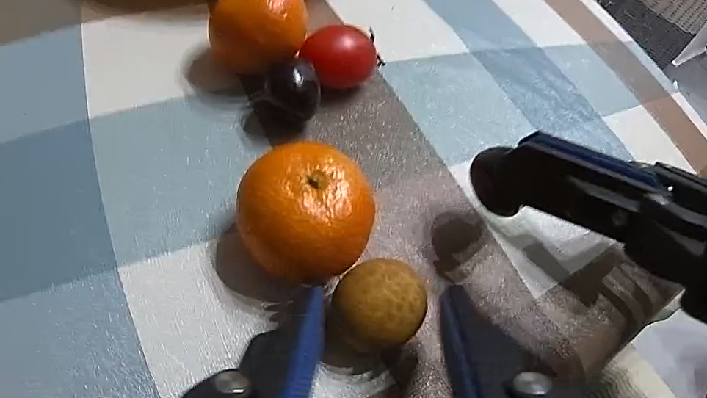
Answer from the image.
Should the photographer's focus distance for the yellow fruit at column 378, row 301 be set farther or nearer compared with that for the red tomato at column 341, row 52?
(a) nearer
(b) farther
(a)
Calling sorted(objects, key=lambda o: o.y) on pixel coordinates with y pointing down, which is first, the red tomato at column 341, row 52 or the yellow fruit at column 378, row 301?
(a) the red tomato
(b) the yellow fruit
(a)
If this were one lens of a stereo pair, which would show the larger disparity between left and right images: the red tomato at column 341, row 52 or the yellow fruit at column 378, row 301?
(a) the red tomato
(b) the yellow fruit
(b)
